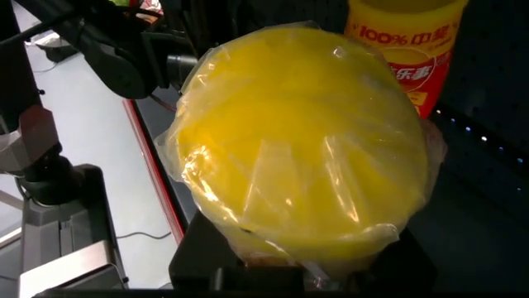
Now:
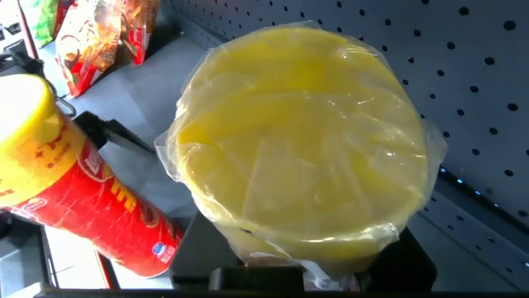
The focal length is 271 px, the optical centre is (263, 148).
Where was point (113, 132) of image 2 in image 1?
hidden
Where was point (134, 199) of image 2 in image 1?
hidden
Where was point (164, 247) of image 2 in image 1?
hidden
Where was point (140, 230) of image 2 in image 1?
hidden
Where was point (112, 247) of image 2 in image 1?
hidden
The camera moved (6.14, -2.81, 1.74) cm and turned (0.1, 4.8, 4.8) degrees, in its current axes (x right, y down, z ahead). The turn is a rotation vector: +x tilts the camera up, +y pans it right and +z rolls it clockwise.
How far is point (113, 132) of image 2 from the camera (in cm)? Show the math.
In image 1: hidden, so can't triangulate
Estimated depth ≈ 36.2 cm
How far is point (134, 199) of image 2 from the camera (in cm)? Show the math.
In image 1: hidden, so can't triangulate
Estimated depth ≈ 23.5 cm
